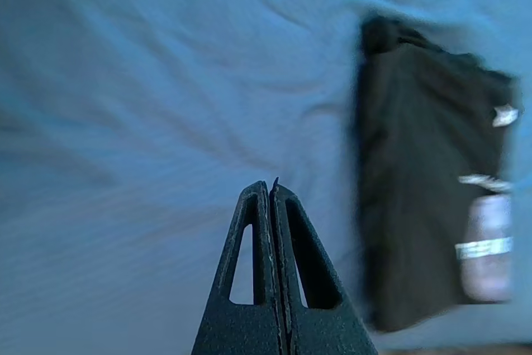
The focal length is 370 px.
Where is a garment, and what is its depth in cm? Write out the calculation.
Position in the image: (426, 185)
Edges: (427, 318), (441, 48)
Size in pixels = √((441 - 427)² + (318 - 48)²) = 270 px
True size ≈ 29.9 cm
Distance from the camera = focal length × true size / size in pixels = 370 × 29.9 / 270 = 41.0 cm
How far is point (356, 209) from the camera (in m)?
0.37
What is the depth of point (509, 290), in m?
0.53
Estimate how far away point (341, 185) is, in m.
0.36
